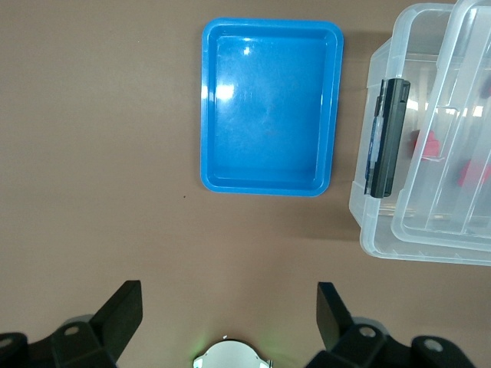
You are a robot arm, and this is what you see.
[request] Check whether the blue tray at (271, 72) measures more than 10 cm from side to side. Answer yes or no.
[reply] Yes.
